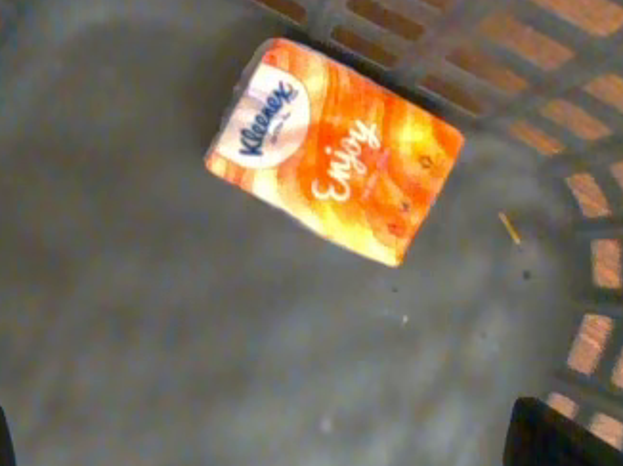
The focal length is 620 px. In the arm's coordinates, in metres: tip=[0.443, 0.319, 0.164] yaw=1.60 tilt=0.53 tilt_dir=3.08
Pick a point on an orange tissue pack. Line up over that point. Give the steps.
Orange tissue pack: at (333, 149)
Going straight down, the gripper lands at: (239, 324)
Offset right in the picture ≈ 0.037 m
Offset up in the picture ≈ 0.074 m
Picture right, in the arm's axes = (cos(yaw), sin(yaw)) = (cos(1.60), sin(1.60)) = (-0.029, 1.000)
Picture up, in the arm's axes = (-sin(yaw), cos(yaw)) = (-1.000, -0.029)
Move = offset right * picture right + offset up * picture up = 0.037 * (-0.029, 1.000) + 0.074 * (-1.000, -0.029) = (-0.075, 0.035) m
Goal = tip + move = (0.443, 0.319) + (-0.075, 0.035) = (0.368, 0.354) m
Length of the move = sqrt((-0.075)^2 + 0.035^2) = 0.083 m
Lined up before moving (within 0.02 m)? 0.083 >= 0.02, so no
